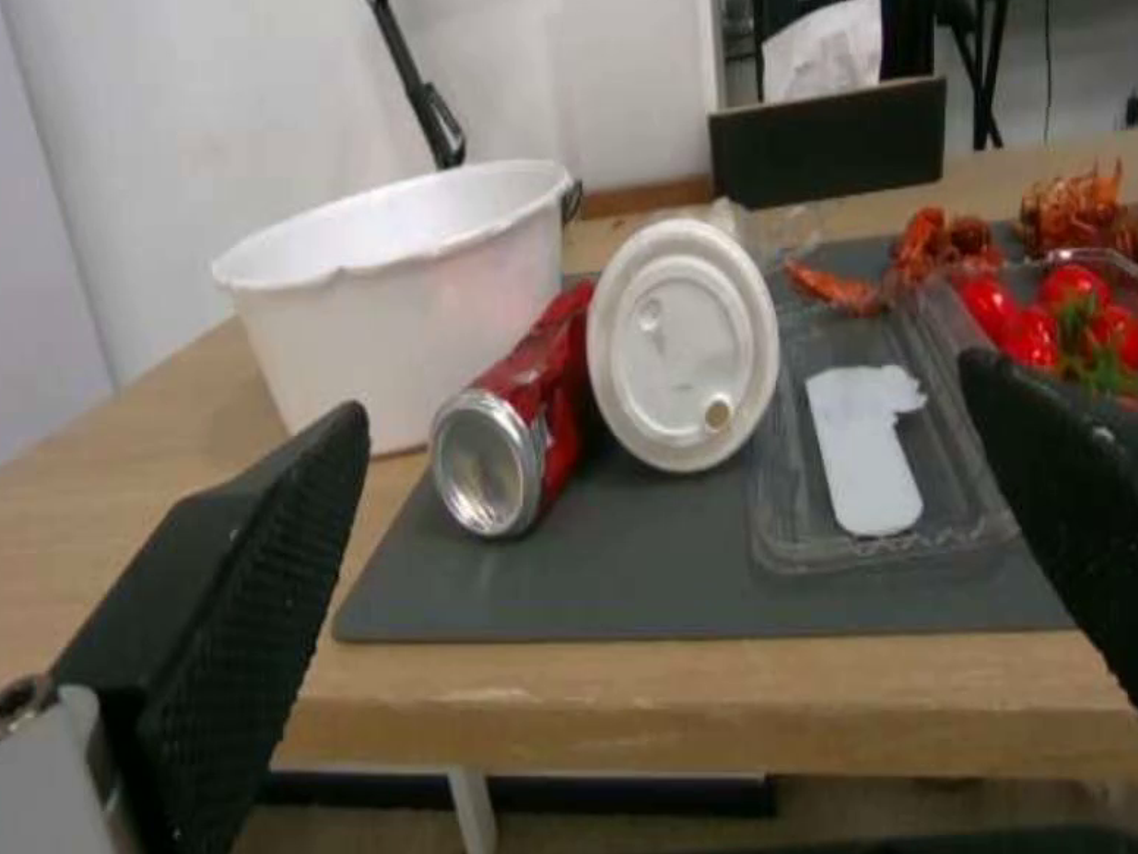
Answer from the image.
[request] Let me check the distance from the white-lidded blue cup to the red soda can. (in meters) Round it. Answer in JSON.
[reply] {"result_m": 0.08}
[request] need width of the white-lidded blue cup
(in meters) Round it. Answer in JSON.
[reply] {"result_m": 0.09}
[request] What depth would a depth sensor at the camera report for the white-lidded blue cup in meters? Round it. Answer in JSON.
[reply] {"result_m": 0.33}
